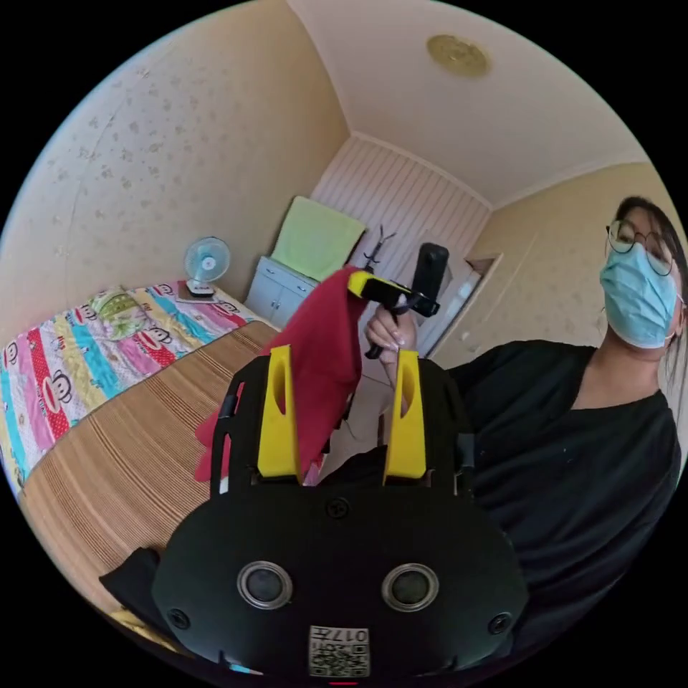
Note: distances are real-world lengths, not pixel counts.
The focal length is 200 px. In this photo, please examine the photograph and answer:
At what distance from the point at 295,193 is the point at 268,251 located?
87.9 centimetres

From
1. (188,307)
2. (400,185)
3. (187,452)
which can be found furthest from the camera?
(400,185)

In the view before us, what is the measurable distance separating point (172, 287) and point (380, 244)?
2.45 meters

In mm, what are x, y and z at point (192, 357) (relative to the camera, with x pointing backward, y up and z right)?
(-903, -33, -836)

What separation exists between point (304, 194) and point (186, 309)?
2309 mm

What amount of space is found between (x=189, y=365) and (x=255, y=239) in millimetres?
1881

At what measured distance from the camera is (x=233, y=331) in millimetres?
1275

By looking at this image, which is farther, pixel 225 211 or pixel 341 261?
pixel 341 261

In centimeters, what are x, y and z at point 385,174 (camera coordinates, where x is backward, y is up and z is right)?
(-225.2, 257.2, 56.0)

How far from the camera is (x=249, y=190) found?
1.47m

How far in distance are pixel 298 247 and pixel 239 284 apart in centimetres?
90.5

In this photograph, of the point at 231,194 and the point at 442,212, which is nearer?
the point at 231,194

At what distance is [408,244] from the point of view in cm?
254.3

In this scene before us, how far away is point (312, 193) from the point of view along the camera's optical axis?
2468mm

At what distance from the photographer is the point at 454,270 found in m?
2.53

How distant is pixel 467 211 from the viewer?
227.5 centimetres

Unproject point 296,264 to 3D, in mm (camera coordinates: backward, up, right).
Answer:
(-2488, 1149, -676)

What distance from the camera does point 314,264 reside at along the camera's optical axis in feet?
8.09

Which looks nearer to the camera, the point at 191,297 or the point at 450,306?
the point at 191,297

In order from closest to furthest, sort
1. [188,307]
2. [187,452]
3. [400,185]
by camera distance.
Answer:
[187,452] → [188,307] → [400,185]

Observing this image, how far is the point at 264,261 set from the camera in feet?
7.80

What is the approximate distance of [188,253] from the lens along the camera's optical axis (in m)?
1.13

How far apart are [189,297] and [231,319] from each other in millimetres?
430
